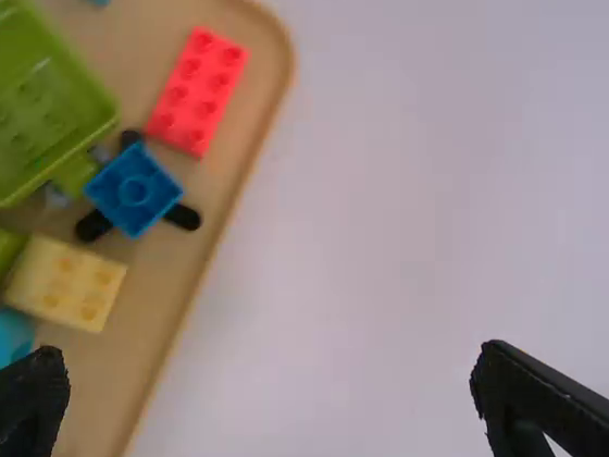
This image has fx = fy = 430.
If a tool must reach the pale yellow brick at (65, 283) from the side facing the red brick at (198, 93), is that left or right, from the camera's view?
Right
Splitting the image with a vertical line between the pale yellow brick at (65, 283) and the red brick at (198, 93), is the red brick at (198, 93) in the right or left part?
Right
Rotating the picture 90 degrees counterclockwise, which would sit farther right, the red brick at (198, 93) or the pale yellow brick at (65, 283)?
The pale yellow brick
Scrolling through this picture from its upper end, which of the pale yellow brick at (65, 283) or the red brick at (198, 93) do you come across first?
The red brick
